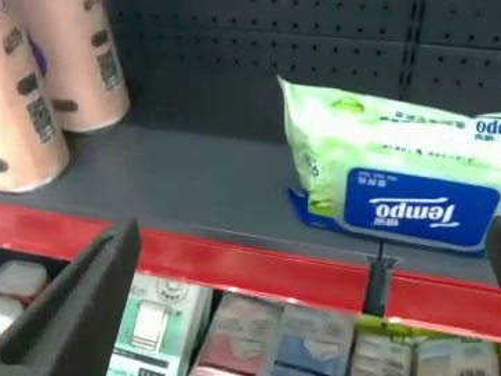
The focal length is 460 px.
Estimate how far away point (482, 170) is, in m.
0.273
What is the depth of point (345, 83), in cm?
54.2
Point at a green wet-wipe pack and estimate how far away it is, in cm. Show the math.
Pixel: (417, 170)
Endpoints: (437, 247), (451, 112)
Apparent size = √((451 − 437)² + (247 − 112)²) = 136 px
Physical size ≈ 9.2 cm
Distance from the camera = focal length × physical size ÷ apparent size = 460 × 9.2 ÷ 136 = 31.1 cm
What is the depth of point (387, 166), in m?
0.288
